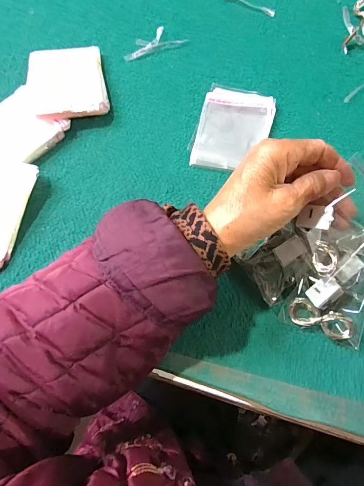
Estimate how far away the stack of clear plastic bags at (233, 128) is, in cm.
34.7
